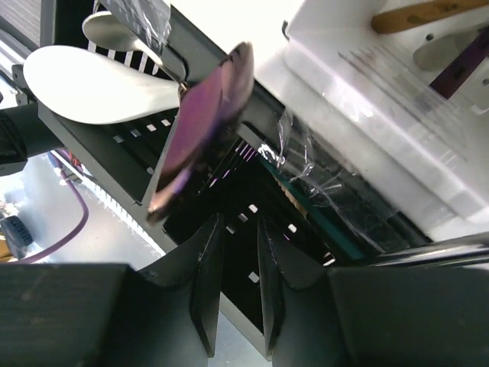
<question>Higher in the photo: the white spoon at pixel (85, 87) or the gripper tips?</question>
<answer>The white spoon at pixel (85, 87)</answer>
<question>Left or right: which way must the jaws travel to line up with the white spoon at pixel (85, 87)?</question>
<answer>Left</answer>
